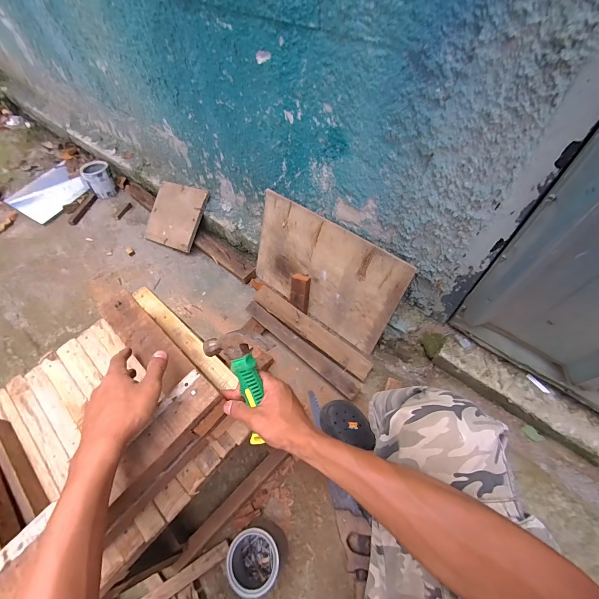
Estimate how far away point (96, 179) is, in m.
1.356
